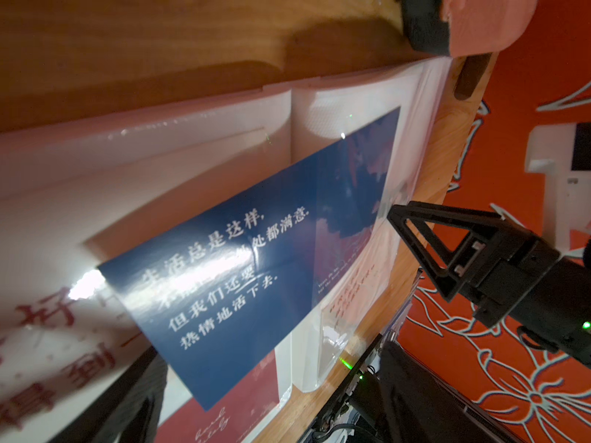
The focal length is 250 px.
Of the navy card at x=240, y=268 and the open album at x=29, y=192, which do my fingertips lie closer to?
The navy card
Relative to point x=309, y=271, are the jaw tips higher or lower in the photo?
Lower
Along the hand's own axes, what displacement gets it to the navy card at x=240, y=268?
0.5 inches left; 0.9 inches up; 0.8 inches forward
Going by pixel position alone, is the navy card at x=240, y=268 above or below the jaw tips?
Above
